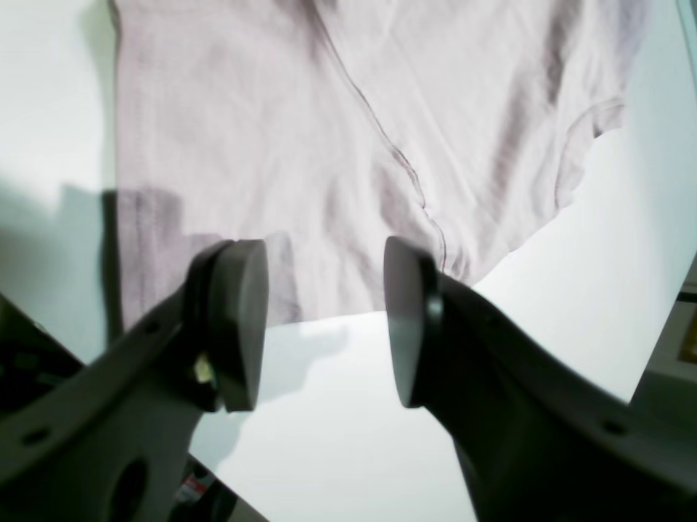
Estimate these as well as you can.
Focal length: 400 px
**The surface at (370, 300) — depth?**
21.7 centimetres

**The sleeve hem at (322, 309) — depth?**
20.0 centimetres

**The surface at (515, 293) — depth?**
32.3 centimetres

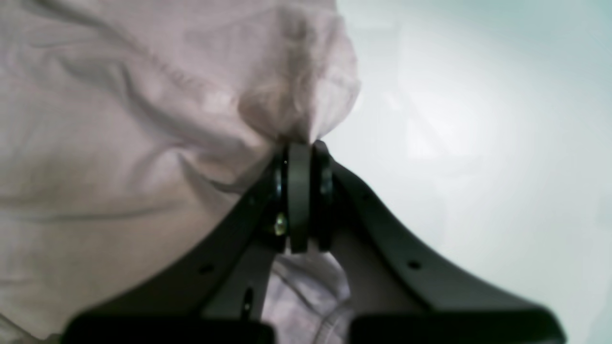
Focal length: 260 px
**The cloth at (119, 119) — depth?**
15.9 centimetres

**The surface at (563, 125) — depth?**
19.9 centimetres

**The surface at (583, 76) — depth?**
19.7 centimetres

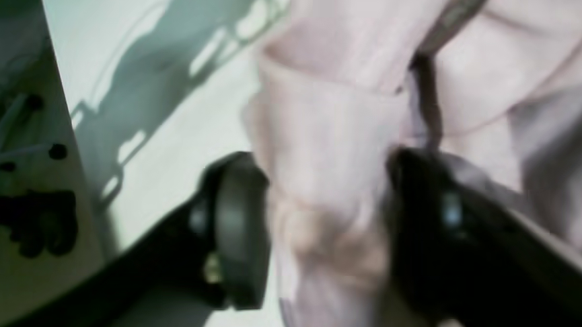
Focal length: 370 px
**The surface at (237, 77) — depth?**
20.9 centimetres

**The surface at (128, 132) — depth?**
25.0 centimetres

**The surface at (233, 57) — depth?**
21.4 centimetres

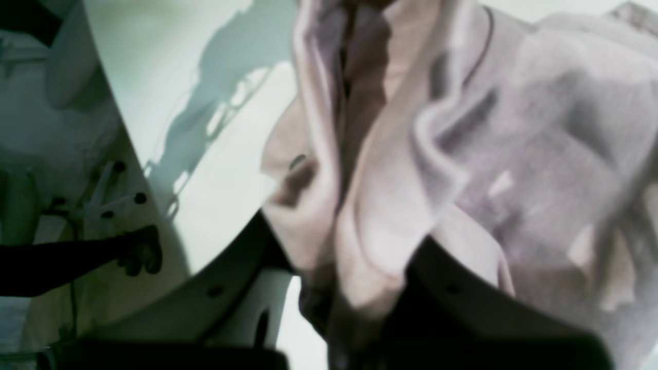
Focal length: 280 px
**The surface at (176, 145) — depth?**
28.6 centimetres

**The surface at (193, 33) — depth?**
29.9 centimetres

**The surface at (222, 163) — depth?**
25.2 centimetres

